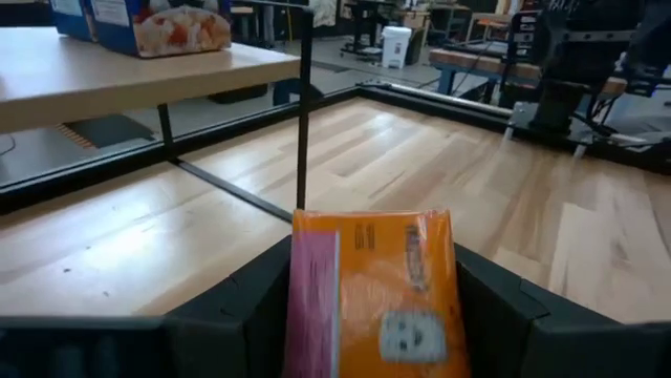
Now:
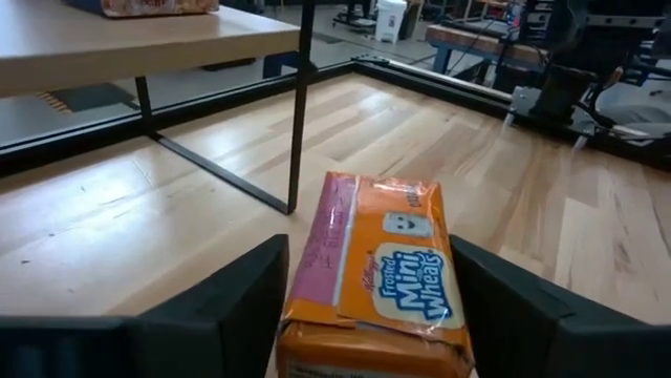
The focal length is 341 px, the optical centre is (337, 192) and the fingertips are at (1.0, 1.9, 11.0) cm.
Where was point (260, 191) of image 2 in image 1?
[271, 206]
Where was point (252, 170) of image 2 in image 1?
[264, 187]
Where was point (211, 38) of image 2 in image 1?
[223, 70]
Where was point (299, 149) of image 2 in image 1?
[304, 166]
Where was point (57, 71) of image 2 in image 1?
[92, 103]
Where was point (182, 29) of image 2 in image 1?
[201, 64]
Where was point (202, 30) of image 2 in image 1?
[217, 64]
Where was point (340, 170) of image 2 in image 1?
[345, 185]
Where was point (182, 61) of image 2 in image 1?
[198, 91]
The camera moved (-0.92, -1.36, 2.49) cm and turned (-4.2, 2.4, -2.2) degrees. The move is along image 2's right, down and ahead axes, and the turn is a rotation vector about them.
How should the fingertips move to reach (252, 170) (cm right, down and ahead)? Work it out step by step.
Match in image 1: (264, 187)
Lens distortion: small
With the camera's turn undone = (264, 187) rotated by (4.2, -2.4, 2.2) degrees = (249, 159)
Shift in y = 159 - 170 = -11 px
Pixels from centre = 159 - 192 = -33 px
Depth = (focal length * move down - pixels from centre * move ahead) / shift = (341 * (-1.36) - (-33) * 2.49) / (-11) = (-463.76 - (-82.17)) / (-11) = -381.59 / (-11) = 34.7 cm
Right of the camera = (x - centre x) * depth / focal length = (252 - 337) * 34.7 / 341 = -8.6 cm
Down from the camera = (y - centre y) * depth / focal length = (170 - 192) * 34.7 / 341 = -2.2 cm
From the fingertips = (right, down, depth) - fingertips = (-8.6, -2.2, 34.7) - (1.0, 1.9, 11.0) = (-9.6, -4.1, 23.7) cm
Is that point where the fingertips would close? no
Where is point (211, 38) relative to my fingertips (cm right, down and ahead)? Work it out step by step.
Match in image 1: (223, 70)
Lens distortion: small
With the camera's turn undone = (223, 70) rotated by (4.2, -2.4, 2.2) degrees = (209, 34)
Shift in y = 34 - 38 = -4 px, too small to triangulate
Depth by eye: about 15.7 cm
Right of the camera = (x - centre x) * depth / focal length = (211 - 337) * 15.7 / 341 = -5.8 cm
Down from the camera = (y - centre y) * depth / focal length = (38 - 192) * 15.7 / 341 = -7.1 cm
From the fingertips = (right, down, depth) - fingertips = (-5.8, -7.1, 15.7) - (1.0, 1.9, 11.0) = (-6.8, -9.0, 4.7) cm
Is that point where the fingertips would close? no
